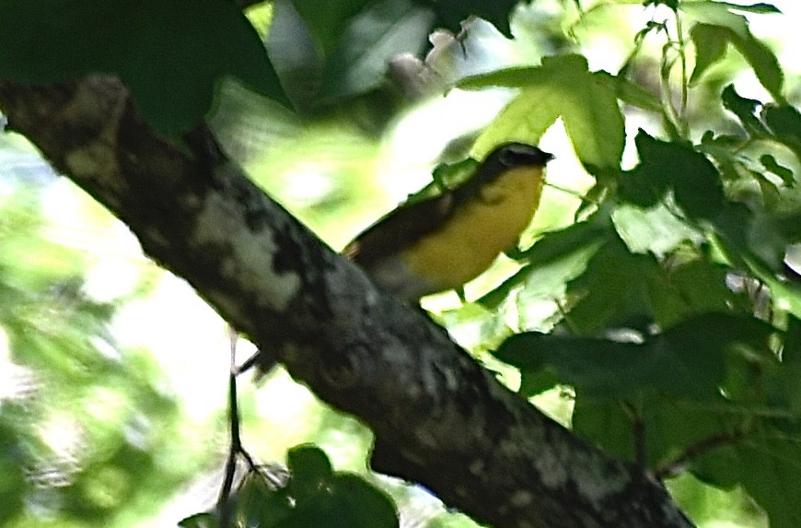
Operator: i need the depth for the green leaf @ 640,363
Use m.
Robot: 0.90 m
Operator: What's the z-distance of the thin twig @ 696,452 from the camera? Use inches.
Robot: 39 in
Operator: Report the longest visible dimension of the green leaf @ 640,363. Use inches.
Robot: 5 in
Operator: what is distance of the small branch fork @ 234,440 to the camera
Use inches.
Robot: 35 in
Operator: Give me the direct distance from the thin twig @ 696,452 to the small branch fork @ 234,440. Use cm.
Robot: 25 cm
